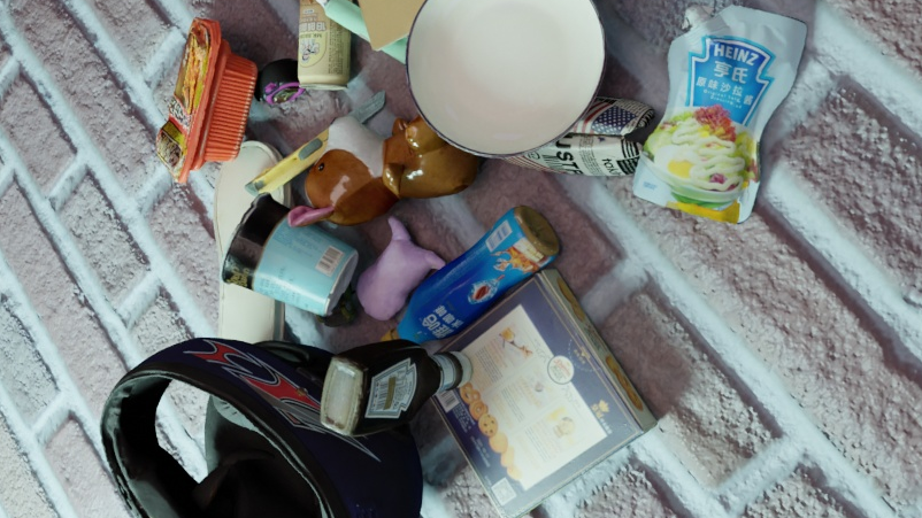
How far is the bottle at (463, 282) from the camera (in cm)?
107.4
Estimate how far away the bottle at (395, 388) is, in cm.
98.1
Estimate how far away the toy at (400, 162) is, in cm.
109.5
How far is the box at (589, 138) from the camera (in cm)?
102.1
